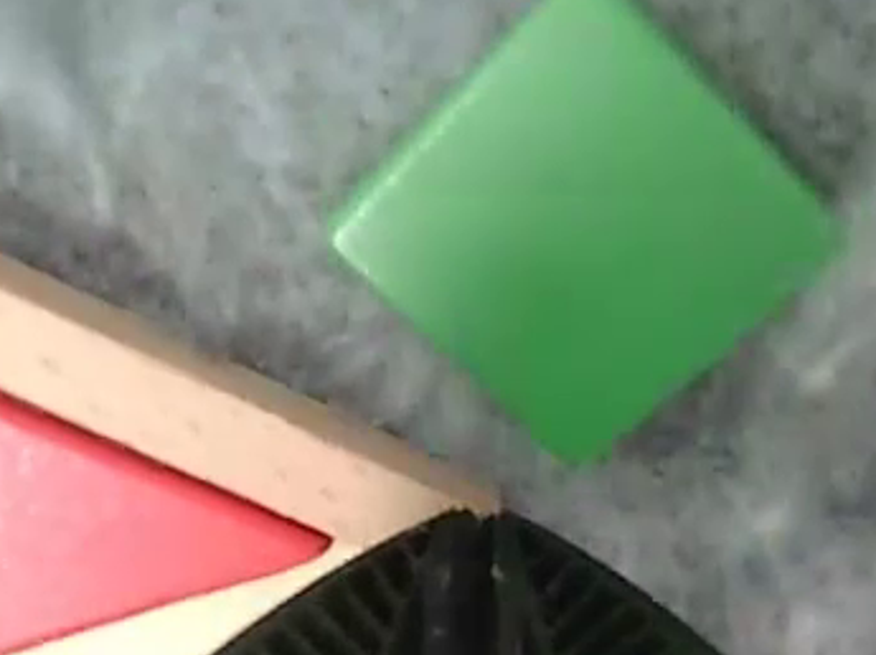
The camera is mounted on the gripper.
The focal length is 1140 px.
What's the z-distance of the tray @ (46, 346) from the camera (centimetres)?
11.3 cm.

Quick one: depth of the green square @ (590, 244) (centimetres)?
10.6 cm.

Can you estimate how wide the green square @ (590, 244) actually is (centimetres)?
3.5 cm.

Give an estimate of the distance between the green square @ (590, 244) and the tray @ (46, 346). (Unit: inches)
2.1 in.

